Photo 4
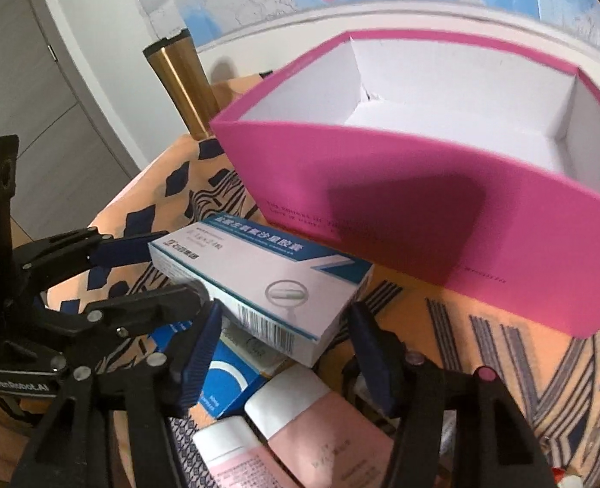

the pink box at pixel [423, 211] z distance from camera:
11 cm
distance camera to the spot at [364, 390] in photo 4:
12 cm
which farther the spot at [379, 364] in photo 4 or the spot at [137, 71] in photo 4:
the spot at [137, 71] in photo 4
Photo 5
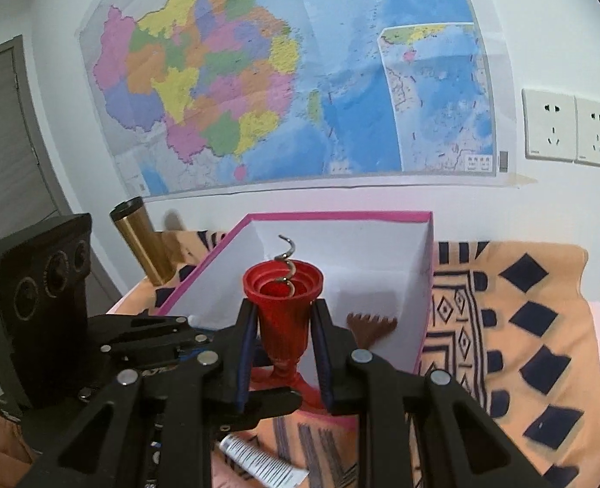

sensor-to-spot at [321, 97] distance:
31 cm
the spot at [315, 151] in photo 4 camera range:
12 cm
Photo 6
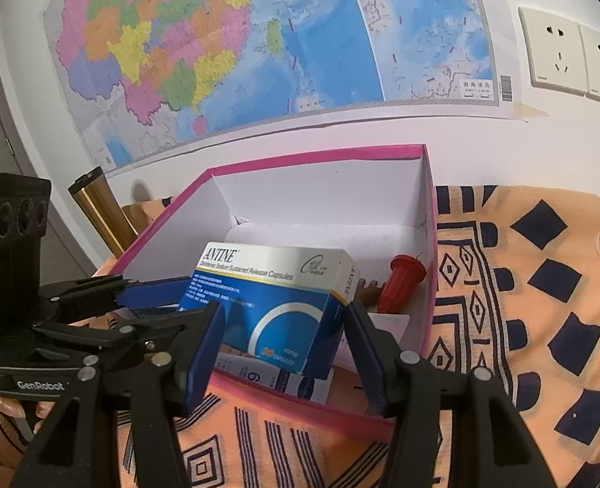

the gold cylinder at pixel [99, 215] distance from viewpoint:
40 cm
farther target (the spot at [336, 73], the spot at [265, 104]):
the spot at [265, 104]
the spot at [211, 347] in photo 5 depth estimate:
8 cm
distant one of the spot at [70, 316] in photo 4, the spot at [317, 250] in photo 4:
the spot at [317, 250] in photo 4
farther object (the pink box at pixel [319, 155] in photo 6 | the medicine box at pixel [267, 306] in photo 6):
the pink box
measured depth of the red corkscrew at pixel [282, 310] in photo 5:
11 cm
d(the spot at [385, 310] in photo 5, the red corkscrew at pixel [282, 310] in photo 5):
26 cm
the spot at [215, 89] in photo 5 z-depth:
37 cm
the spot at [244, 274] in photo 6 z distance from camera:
14 cm
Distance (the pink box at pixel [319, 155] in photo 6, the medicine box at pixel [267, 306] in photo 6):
20 cm
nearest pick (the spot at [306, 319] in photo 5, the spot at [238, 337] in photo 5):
the spot at [238, 337] in photo 5
